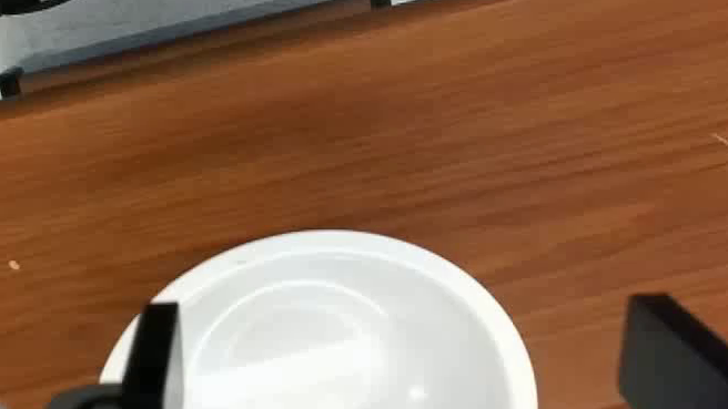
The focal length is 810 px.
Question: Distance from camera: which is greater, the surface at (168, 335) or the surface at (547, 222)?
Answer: the surface at (547, 222)

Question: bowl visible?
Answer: yep

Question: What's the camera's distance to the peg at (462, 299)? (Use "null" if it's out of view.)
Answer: null

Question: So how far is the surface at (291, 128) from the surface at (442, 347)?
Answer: 0.135 m

